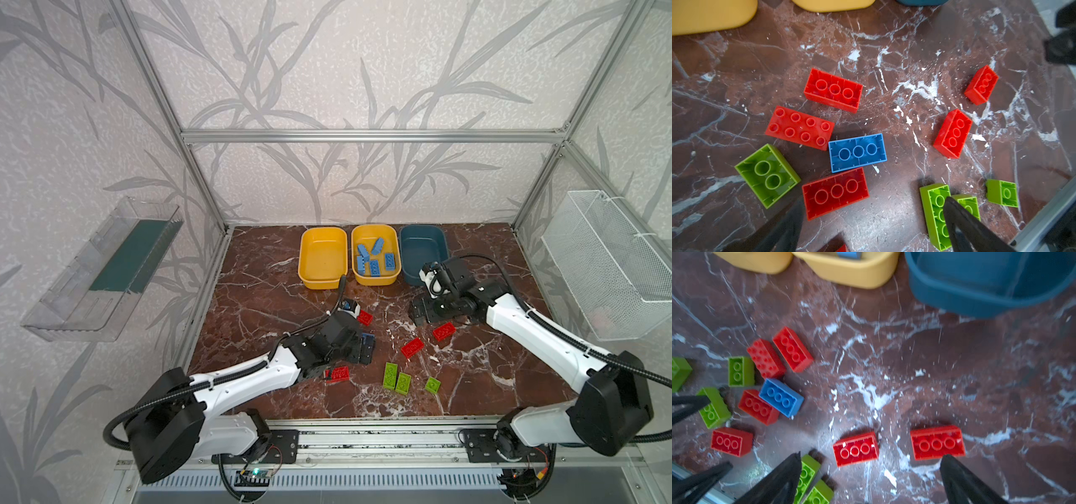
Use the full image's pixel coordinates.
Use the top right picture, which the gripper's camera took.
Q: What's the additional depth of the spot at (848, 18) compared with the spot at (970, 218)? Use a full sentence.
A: Taking the spot at (970, 218) as the reference, the spot at (848, 18) is farther away by 15.3 cm.
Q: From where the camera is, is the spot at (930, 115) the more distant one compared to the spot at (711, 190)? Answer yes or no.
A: Yes
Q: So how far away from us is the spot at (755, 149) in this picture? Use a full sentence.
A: Relative to the camera, the spot at (755, 149) sits at a depth of 15.7 cm.
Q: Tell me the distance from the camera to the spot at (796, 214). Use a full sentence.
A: Looking through the camera, the spot at (796, 214) is about 8.6 cm away.
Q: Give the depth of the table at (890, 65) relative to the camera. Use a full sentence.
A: The range from the camera to the table at (890, 65) is 22.7 cm.
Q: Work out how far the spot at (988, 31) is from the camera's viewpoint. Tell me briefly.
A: The camera depth at the spot at (988, 31) is 31.6 cm.
